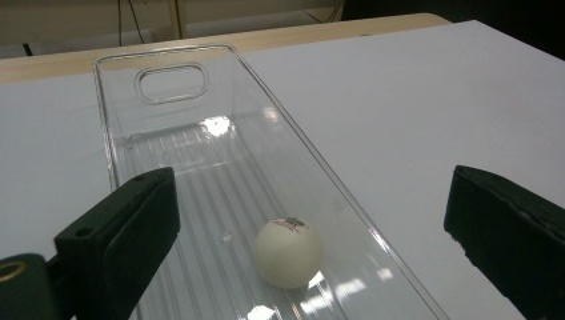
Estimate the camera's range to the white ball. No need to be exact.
Approximately 15 cm

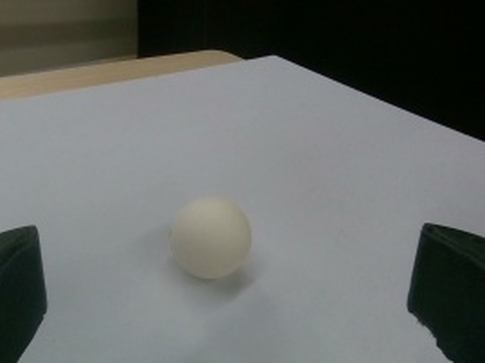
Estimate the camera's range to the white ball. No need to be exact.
Approximately 18 cm

